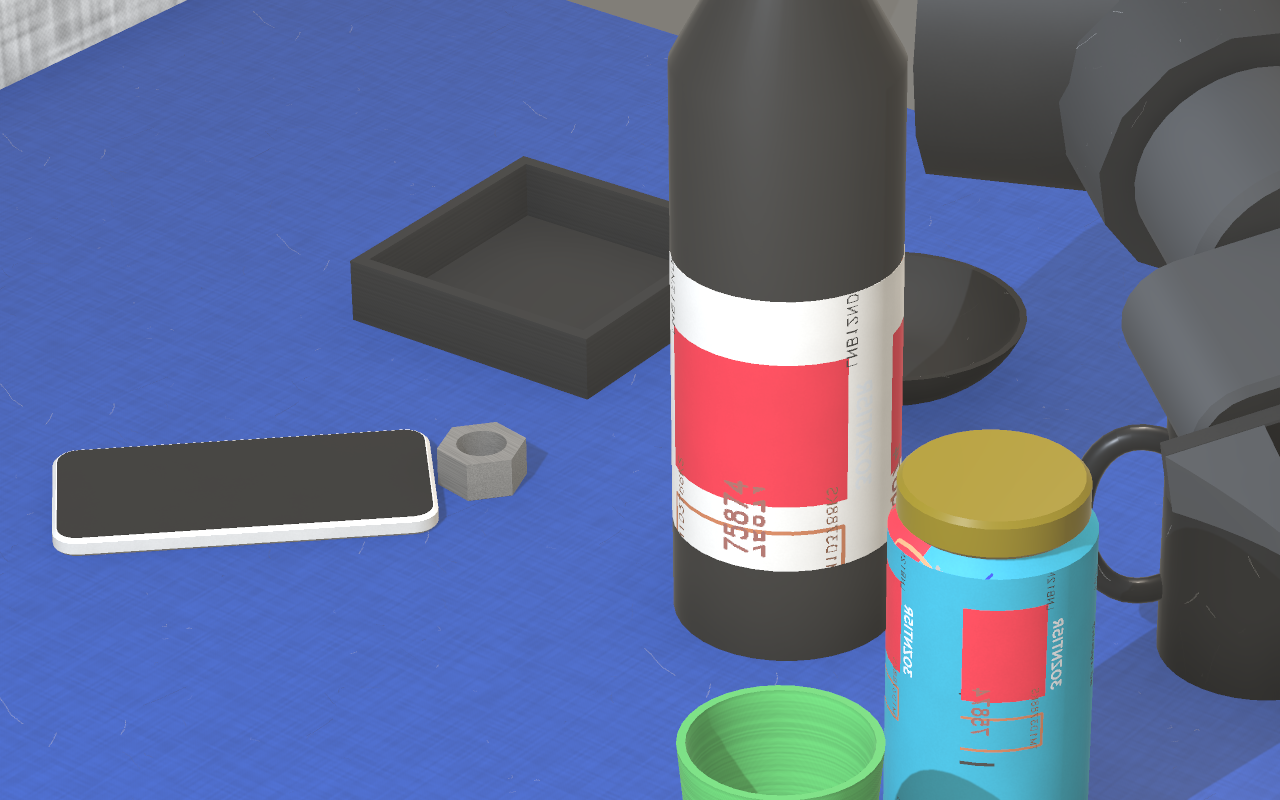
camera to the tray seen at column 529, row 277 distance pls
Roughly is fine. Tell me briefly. Estimated at 2.0 m.
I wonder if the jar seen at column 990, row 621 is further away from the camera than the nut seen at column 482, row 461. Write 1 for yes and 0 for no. 0
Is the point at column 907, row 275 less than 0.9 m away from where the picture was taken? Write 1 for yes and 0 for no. 0
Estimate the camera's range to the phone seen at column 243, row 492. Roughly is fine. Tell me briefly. 1.9 m.
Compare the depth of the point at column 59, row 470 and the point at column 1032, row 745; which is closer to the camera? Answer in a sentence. The point at column 1032, row 745 is nearer the lens.
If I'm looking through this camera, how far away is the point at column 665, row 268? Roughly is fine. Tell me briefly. About 2.0 m from the camera.
